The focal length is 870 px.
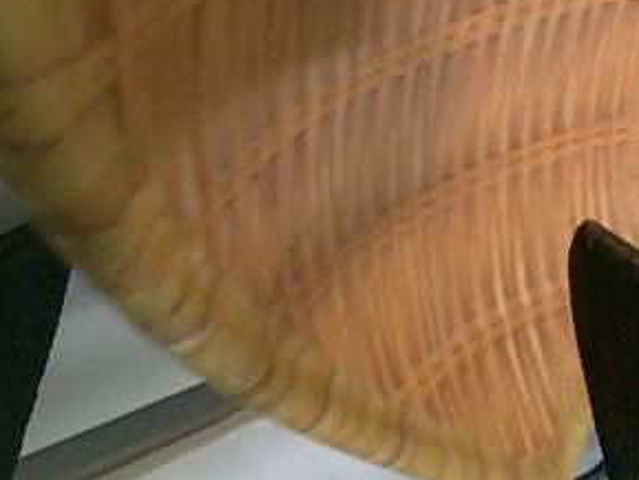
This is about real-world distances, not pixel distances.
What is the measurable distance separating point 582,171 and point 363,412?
0.268ft

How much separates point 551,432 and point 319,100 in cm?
11.7

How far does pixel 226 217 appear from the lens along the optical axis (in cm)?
14.3

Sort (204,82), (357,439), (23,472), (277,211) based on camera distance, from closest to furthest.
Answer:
(204,82) → (277,211) → (357,439) → (23,472)

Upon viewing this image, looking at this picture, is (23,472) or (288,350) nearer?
(288,350)

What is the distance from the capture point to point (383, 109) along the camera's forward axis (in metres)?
0.16

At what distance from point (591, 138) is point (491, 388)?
65 mm

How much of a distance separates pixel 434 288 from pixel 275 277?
0.170 ft

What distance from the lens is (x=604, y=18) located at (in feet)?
0.61

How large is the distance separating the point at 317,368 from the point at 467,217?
54mm

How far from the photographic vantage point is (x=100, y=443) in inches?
8.19

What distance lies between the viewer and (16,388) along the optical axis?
130mm

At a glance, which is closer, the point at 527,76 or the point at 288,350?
the point at 288,350

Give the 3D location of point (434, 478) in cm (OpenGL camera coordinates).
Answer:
(2.6, -5.2, -19.8)

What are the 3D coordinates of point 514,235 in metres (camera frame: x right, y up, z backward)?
(0.047, 0.001, -0.208)

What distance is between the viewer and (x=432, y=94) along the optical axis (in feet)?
0.56

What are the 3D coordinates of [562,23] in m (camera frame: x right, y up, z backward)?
(0.052, 0.046, -0.180)

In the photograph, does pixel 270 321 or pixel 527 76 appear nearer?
pixel 270 321

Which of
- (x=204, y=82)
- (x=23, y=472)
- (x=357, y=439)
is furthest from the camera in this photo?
(x=23, y=472)

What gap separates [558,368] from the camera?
0.22 meters

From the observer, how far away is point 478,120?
0.18m

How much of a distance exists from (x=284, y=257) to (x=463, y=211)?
54mm

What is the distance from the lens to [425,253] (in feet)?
0.63
